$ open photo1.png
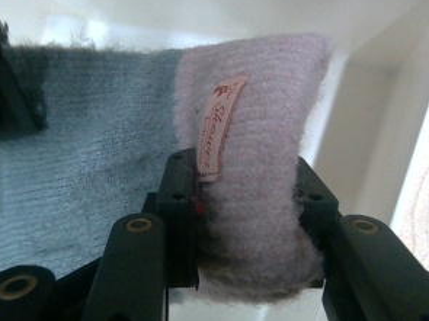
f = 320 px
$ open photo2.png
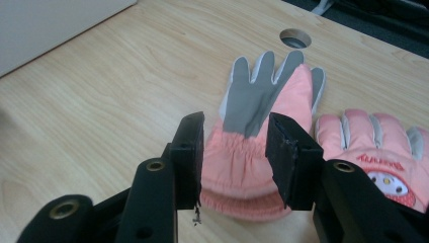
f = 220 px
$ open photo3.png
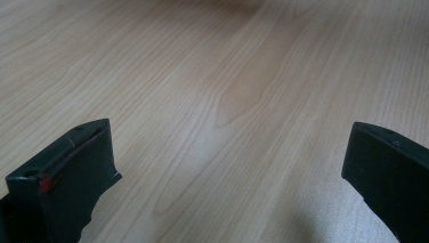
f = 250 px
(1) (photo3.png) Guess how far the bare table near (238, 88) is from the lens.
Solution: 16.3 cm
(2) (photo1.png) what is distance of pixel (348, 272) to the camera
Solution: 6.4 cm
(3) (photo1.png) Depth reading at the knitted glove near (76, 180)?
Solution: 11.3 cm
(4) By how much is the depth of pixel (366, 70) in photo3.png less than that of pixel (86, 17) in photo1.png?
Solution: 9.0 cm
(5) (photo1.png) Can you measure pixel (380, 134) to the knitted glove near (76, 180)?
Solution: 15.6 cm
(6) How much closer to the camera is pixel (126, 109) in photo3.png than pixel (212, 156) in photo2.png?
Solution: 3.5 cm
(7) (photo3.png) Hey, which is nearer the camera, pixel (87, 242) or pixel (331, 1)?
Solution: pixel (87, 242)
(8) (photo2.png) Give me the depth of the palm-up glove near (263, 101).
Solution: 22.7 cm
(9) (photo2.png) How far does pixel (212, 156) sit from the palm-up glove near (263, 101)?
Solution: 8.2 cm
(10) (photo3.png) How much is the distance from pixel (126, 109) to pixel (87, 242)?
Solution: 7.8 cm
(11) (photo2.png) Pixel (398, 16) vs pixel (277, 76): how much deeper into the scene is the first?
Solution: 111.9 cm
